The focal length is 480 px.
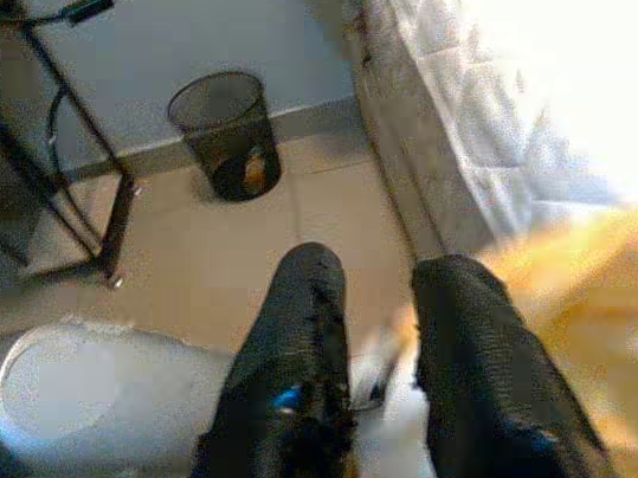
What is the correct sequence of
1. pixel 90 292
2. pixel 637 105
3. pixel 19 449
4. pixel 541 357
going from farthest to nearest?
pixel 90 292
pixel 637 105
pixel 19 449
pixel 541 357

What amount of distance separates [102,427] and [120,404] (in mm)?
13

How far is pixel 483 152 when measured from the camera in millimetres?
464

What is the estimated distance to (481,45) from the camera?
488 millimetres

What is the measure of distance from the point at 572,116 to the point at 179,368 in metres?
0.338

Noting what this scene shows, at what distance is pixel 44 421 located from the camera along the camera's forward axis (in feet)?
0.796

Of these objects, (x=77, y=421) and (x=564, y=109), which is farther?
(x=564, y=109)

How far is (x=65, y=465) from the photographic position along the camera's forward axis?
9.79 inches

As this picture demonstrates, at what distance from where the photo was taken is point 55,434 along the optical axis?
242mm

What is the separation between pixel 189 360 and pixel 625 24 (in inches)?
17.09

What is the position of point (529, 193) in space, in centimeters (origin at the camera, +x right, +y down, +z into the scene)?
(17.4, -3.7, 39.0)

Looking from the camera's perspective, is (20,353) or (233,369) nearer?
(233,369)

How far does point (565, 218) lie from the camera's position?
1.133 feet

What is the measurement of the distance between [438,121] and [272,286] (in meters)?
0.524

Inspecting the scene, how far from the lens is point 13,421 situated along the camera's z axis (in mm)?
240

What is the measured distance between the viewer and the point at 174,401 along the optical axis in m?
0.272

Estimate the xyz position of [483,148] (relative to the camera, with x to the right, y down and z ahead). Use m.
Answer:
(0.162, -0.089, 0.464)

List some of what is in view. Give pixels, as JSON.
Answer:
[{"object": "mesh waste bin", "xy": [226, 135]}]
